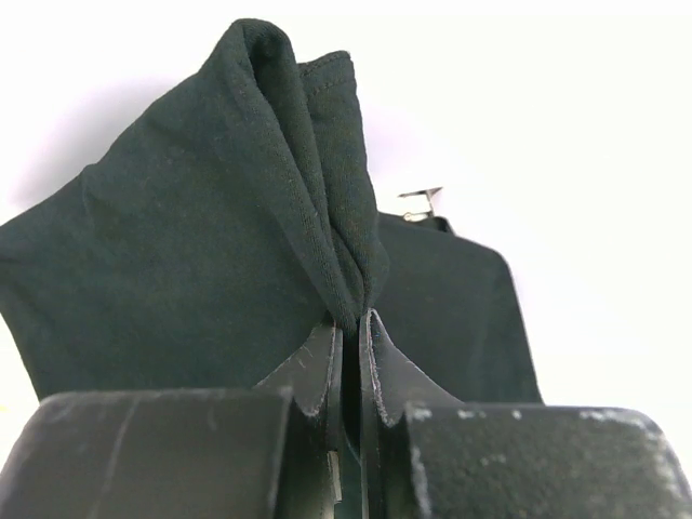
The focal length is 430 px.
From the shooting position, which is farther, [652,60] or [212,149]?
[652,60]

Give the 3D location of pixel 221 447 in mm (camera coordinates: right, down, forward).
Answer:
(-10, 13, 31)

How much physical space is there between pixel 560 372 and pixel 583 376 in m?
0.023

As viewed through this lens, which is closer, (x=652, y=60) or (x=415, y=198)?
(x=652, y=60)

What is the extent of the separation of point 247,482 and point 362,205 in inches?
4.11

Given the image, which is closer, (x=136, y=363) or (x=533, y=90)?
(x=136, y=363)

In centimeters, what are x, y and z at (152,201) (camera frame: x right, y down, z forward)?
(-7.7, -2.5, 16.0)

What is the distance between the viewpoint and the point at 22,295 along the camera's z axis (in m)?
0.194

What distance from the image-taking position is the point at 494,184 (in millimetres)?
456

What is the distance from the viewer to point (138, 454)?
0.102 feet

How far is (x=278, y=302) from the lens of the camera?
0.151 metres

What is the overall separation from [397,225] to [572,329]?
0.199 m

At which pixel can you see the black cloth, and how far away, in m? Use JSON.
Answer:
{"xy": [227, 227], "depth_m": 0.152}

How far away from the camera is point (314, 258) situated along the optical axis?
128 millimetres

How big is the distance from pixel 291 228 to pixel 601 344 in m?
0.360

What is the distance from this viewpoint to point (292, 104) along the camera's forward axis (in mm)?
124

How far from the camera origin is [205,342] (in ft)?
0.558

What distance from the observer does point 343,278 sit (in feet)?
0.419
